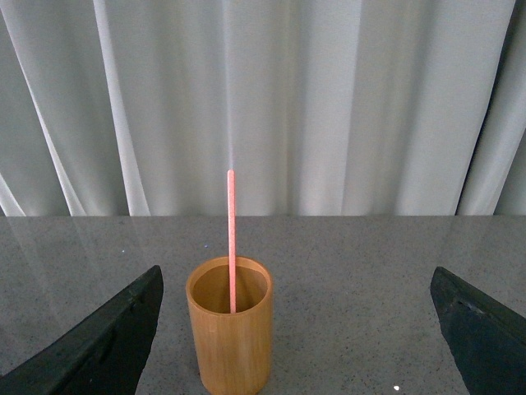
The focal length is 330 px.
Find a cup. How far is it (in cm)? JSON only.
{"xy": [233, 343], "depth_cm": 29.4}
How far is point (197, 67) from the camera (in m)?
0.544
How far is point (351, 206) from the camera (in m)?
0.650
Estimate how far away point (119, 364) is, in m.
0.076
